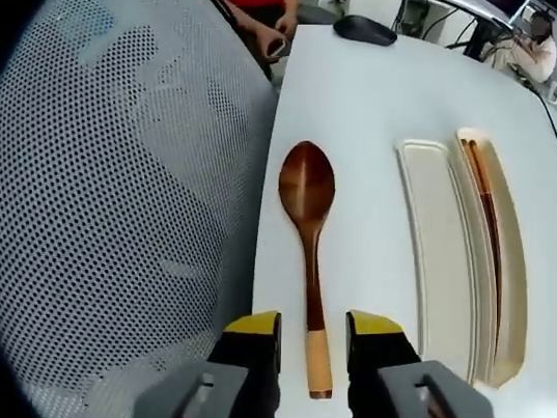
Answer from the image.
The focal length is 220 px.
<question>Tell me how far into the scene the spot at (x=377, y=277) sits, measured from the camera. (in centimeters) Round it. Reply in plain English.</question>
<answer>Looking through the camera, the spot at (x=377, y=277) is about 13 cm away.</answer>
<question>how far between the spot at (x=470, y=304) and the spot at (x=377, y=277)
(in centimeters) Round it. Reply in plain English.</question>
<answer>The real-world distance between the spot at (x=470, y=304) and the spot at (x=377, y=277) is approximately 9 cm.</answer>
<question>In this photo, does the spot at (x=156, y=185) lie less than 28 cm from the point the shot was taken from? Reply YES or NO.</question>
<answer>YES</answer>
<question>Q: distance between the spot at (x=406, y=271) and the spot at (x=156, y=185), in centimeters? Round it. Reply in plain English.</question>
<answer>The distance separating the spot at (x=406, y=271) and the spot at (x=156, y=185) is roughly 17 cm.</answer>
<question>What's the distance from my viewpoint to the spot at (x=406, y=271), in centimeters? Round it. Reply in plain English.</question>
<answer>The spot at (x=406, y=271) is at a depth of 13 cm.</answer>
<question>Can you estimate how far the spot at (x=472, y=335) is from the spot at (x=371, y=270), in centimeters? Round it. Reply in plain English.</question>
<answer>Going straight from the spot at (x=371, y=270) to the spot at (x=472, y=335) covers 11 cm.</answer>
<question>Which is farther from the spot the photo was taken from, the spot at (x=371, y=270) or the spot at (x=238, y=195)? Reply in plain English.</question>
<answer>For the spot at (x=371, y=270) versus the spot at (x=238, y=195), the deeper object is the spot at (x=238, y=195).</answer>
